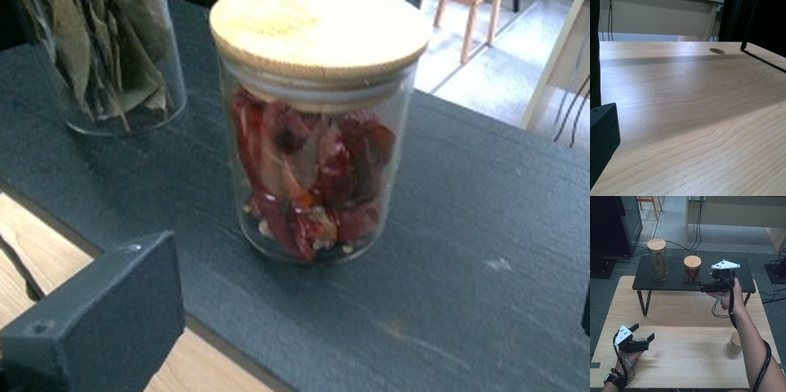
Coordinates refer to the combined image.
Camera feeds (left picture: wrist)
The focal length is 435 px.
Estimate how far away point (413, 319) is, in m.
0.156
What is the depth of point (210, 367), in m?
0.346
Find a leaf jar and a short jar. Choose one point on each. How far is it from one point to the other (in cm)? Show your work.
Leaf jar: at (108, 48), depth: about 19.1 cm
Short jar: at (317, 120), depth: about 12.6 cm
Difference across the image: about 10.8 cm
Depth difference = 19.1 - 12.6 = 6.5 cm
Total distance = sqrt(difference across the image^2 + depth difference^2) = sqrt(10.8^2 + 6.5^2) = 12.6 cm
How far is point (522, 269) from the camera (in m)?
0.177
